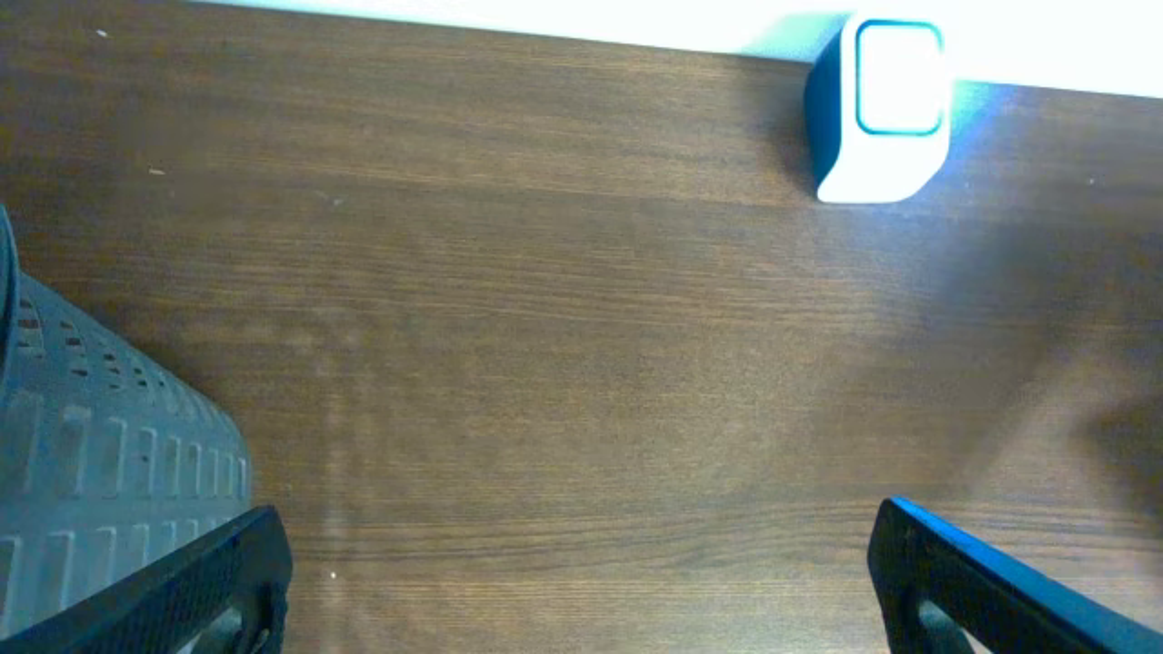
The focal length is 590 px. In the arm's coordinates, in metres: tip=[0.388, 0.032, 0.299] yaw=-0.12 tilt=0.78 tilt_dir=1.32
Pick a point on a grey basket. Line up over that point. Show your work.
Grey basket: at (122, 447)
Spot straight below the gripper: (519, 523)
Offset right in the image: about -0.144 m
Offset up in the image: about 0.024 m
Image right, in the arm's axes = (cos(yaw), sin(yaw)) = (cos(-0.12), sin(-0.12)) = (0.993, -0.120)
Image up, in the arm's axes = (-sin(yaw), cos(yaw)) = (0.120, 0.993)
Move = offset right * image right + offset up * image up = -0.144 * (0.993, -0.120) + 0.024 * (0.120, 0.993) = (-0.140, 0.041) m
Goal = tip + move = (0.388, 0.032) + (-0.140, 0.041) = (0.248, 0.073) m
Length of the move = sqrt((-0.140)^2 + 0.041^2) = 0.146 m
Lined up to begin with (within 0.02 m)? 0.146 >= 0.02, so no
